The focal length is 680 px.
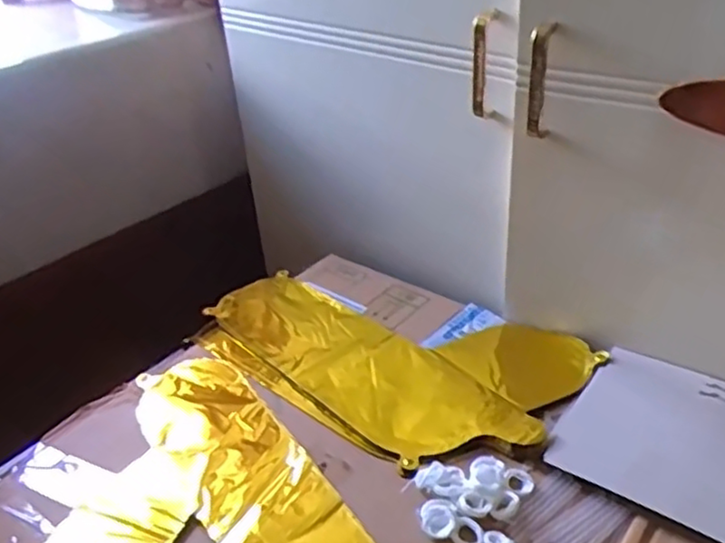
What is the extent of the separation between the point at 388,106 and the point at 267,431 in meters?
0.850

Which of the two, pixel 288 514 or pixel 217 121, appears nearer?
pixel 288 514

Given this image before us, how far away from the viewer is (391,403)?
2.176 ft

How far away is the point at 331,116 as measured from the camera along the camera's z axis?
4.120 feet

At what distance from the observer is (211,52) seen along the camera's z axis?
124.1 centimetres

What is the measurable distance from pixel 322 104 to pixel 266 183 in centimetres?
18.6

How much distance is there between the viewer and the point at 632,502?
552 mm

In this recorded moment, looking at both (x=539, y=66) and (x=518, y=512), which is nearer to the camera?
(x=518, y=512)

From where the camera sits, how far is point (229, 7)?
1036 mm

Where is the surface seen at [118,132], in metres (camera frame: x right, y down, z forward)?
(-0.409, -0.233, 1.138)

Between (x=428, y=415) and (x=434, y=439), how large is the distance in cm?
2.9

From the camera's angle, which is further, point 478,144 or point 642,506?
point 478,144

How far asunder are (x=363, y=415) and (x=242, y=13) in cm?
70.9

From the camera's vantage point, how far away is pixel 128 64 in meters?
1.062

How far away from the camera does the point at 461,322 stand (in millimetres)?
776

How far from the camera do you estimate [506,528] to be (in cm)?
53.5

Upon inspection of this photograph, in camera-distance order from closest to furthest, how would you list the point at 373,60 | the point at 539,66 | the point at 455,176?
the point at 539,66 → the point at 373,60 → the point at 455,176

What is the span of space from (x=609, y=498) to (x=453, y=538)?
13.8cm

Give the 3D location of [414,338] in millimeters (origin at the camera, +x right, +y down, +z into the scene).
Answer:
(59, 76, 765)

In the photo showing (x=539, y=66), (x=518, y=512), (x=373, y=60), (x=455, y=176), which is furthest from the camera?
(x=455, y=176)

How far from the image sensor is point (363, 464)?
0.602 m

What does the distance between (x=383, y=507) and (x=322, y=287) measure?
358 millimetres

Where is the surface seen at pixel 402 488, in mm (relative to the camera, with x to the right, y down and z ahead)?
(34, 183, 573)
